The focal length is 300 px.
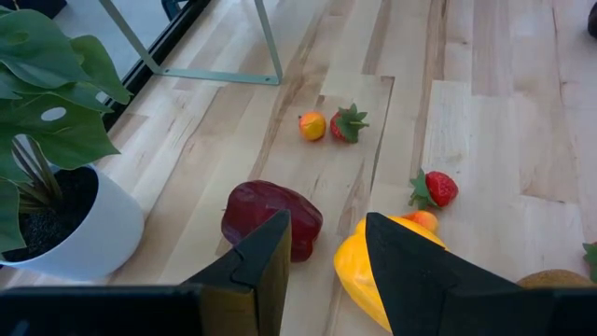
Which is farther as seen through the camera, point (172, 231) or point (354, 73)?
point (354, 73)

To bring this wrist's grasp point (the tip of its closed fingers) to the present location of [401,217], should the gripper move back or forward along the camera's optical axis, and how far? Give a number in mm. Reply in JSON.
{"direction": "forward", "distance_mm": 128}

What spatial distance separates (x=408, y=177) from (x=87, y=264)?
300 mm

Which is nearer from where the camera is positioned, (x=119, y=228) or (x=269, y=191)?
(x=269, y=191)

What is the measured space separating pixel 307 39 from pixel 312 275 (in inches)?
13.36

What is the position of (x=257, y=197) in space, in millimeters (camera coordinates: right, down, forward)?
(-35, 22, 245)

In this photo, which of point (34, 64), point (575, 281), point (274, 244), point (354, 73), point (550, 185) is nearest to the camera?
point (274, 244)

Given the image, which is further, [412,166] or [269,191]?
[412,166]

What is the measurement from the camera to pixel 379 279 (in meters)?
0.092

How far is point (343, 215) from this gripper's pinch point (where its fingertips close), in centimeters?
18.3

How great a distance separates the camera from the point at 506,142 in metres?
0.301

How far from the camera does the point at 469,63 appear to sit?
0.368 meters

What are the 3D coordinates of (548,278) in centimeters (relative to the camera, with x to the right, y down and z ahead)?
(17.4, 7.6, 21.0)

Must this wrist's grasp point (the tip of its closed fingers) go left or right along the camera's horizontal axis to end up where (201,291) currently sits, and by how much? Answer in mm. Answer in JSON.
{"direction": "left", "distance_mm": 22}

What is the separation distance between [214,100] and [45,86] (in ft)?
0.823

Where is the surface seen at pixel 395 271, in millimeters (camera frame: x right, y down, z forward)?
(25, 27, 80)

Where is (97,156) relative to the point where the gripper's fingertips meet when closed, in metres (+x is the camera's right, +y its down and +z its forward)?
(-0.142, -0.028, 0.084)

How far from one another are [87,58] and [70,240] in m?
0.136

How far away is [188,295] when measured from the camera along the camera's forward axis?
0.035 m

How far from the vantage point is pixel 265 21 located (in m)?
0.327

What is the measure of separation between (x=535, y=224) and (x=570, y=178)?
6.1 centimetres

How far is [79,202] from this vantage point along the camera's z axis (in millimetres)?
255

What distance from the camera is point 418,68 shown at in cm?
37.6

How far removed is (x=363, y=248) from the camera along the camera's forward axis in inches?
8.25

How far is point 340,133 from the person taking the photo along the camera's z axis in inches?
12.53

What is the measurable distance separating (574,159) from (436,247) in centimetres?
30.3

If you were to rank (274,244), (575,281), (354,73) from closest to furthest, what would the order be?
(274,244) < (575,281) < (354,73)
